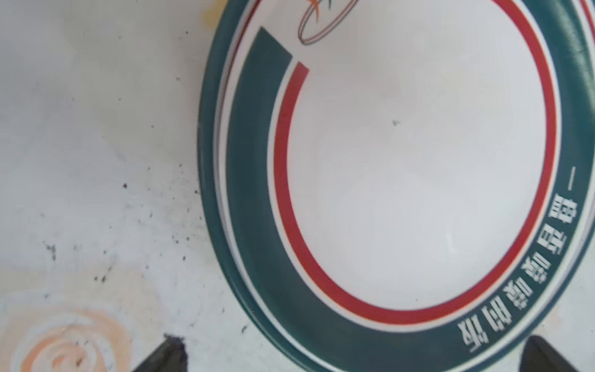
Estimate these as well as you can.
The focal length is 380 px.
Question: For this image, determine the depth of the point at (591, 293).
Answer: 23.2 centimetres

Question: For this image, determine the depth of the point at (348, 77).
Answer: 14.7 centimetres

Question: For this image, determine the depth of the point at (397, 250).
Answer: 17.0 centimetres

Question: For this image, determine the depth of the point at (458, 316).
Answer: 17.2 centimetres

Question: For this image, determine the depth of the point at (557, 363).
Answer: 7.9 centimetres

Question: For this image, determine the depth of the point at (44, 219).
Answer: 14.3 centimetres

